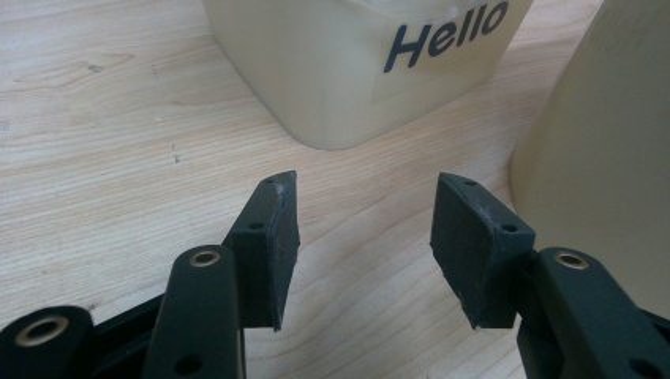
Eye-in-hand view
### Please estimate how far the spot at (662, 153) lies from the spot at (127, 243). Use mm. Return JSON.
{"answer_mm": 180}

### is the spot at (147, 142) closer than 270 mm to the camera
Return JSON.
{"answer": true}

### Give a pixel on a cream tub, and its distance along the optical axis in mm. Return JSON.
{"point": [356, 54], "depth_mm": 123}

